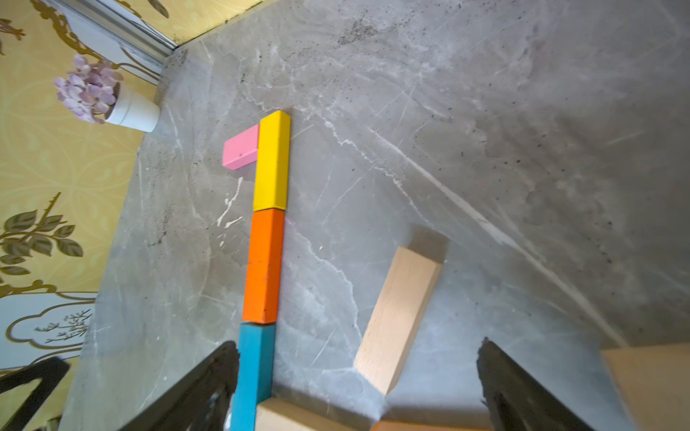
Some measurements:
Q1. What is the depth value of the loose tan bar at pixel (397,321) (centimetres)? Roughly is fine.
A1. 14 centimetres

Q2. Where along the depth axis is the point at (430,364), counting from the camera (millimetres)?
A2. 143 millimetres

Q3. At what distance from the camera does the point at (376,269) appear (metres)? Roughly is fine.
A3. 0.17 metres

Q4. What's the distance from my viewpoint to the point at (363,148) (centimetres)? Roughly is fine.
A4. 20 centimetres

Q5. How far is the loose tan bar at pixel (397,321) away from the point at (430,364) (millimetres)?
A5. 32 millimetres

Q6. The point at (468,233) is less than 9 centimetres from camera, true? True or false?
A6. False

